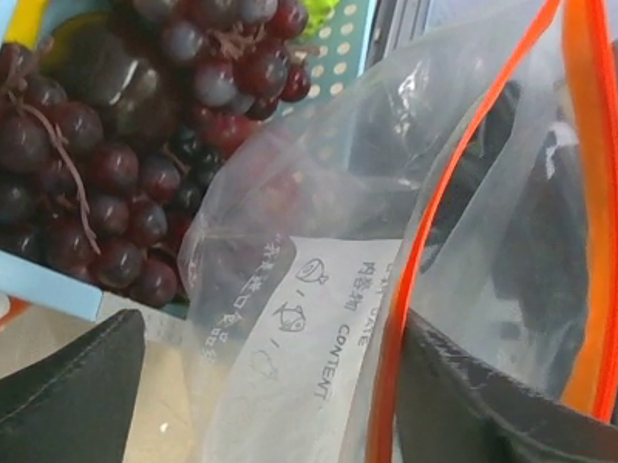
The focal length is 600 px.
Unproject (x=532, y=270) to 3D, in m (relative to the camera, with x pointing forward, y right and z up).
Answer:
(0.168, 0.062, -0.011)

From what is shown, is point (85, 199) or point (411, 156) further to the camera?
point (85, 199)

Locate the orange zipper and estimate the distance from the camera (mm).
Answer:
(598,155), 147 mm

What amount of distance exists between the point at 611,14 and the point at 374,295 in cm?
74.0

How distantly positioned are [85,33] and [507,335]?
0.623ft

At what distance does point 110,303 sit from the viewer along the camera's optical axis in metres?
0.203

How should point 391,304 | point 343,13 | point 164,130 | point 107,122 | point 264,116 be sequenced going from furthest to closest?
point 343,13 → point 264,116 → point 164,130 → point 107,122 → point 391,304

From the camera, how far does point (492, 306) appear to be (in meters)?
0.167

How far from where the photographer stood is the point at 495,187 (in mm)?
168

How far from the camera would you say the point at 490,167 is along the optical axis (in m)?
0.168

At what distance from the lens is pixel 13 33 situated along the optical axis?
8.74 inches

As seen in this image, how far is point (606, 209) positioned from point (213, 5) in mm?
162

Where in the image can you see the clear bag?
(475,108)

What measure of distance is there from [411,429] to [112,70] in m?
0.177

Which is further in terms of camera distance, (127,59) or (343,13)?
(343,13)

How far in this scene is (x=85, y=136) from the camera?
0.204 meters

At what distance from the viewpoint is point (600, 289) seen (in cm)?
14.4

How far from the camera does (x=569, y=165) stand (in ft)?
0.544

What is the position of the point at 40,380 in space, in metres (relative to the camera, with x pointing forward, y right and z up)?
(0.095, -0.043, -0.024)
